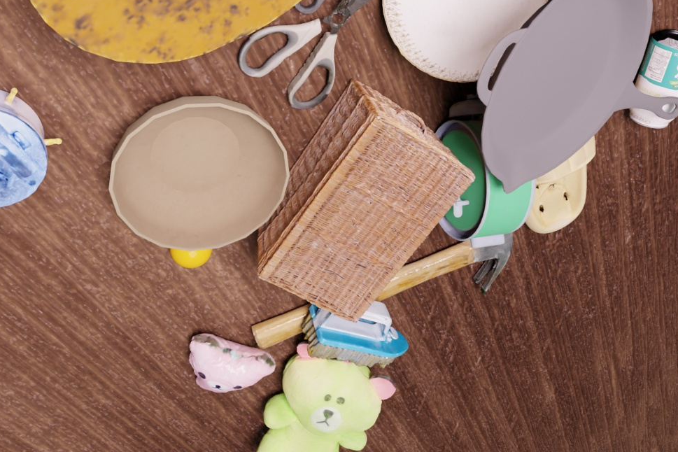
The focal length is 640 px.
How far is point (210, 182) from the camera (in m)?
0.550
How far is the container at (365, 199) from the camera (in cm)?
61.1
